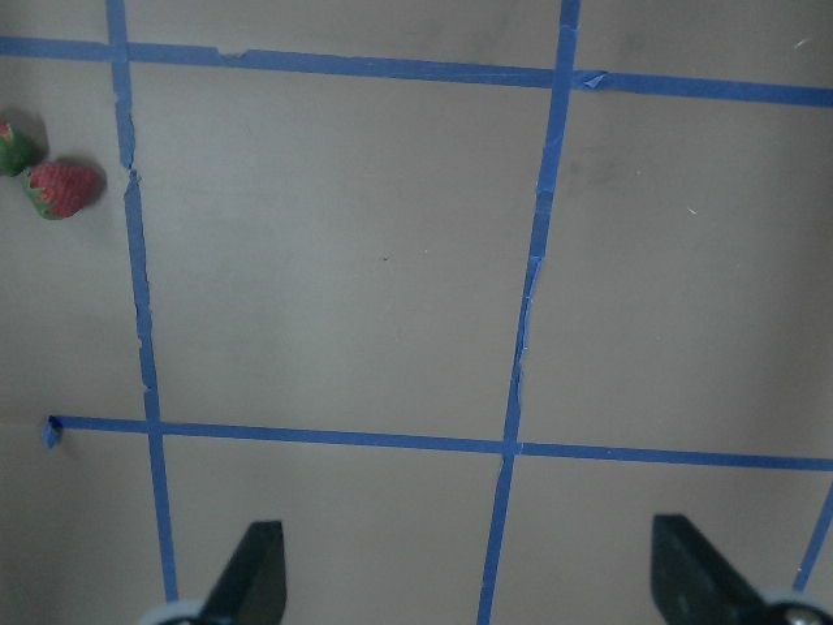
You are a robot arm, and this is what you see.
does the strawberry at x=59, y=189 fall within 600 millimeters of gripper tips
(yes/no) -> yes
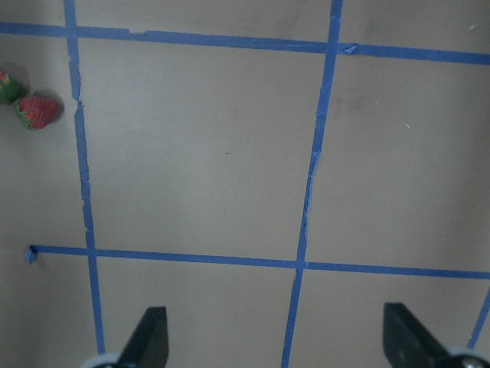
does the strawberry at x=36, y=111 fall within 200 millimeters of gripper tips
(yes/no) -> no
